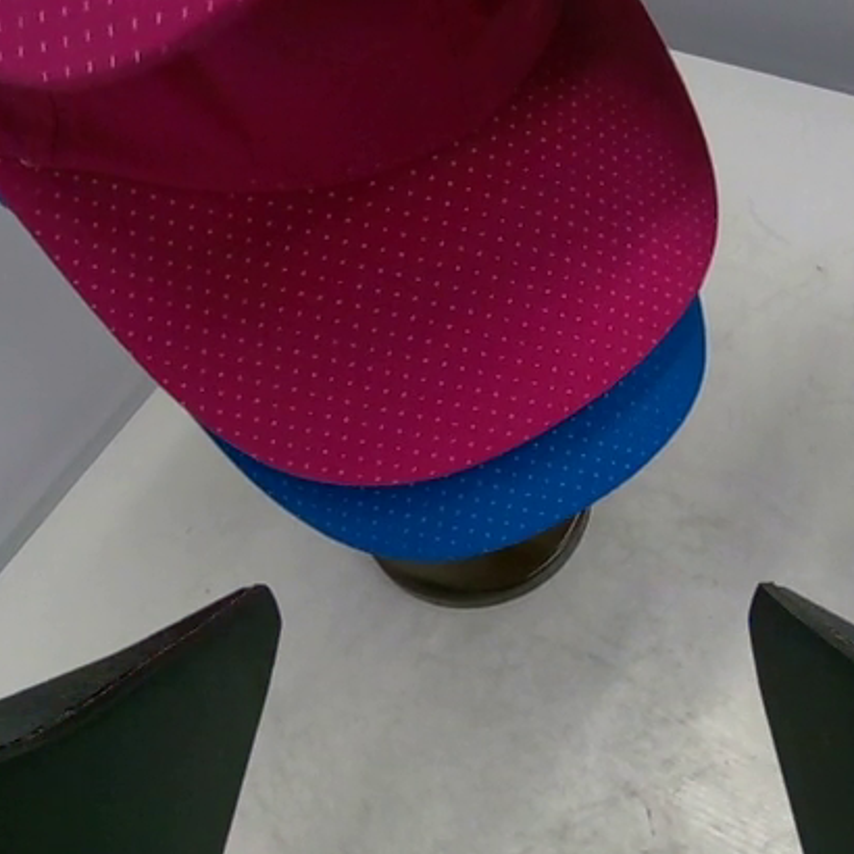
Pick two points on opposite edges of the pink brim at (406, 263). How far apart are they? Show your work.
Actual size ~ 15.9 cm
Endpoints: (122, 340), (713, 181)
Apparent size = sqrt((713 - 122)**2 + (340 - 181)**2) = 612 px
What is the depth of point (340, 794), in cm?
47.9
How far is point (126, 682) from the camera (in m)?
0.097
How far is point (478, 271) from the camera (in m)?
0.189
